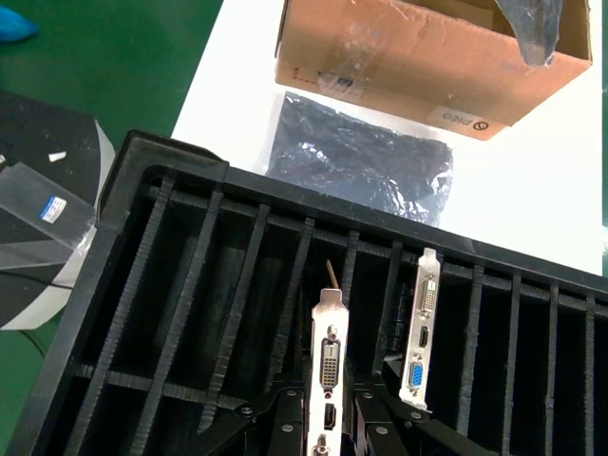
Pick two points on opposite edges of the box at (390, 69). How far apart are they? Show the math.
True span ≈ 32.9 cm
Endpoints: (276, 69), (584, 69)
Span in the image = 584 - 276 = 308 px
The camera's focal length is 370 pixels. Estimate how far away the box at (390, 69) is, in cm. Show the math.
Depth = focal length * true span / span in the image = 370 * 32.9 / 308 = 39.5 cm
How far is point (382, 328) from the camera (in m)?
0.295
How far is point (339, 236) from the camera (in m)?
0.298
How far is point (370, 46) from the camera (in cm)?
39.4
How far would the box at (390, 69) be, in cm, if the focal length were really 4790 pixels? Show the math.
Depth = focal length * true span / span in the image = 4790 * 32.9 / 308 = 511.7 cm
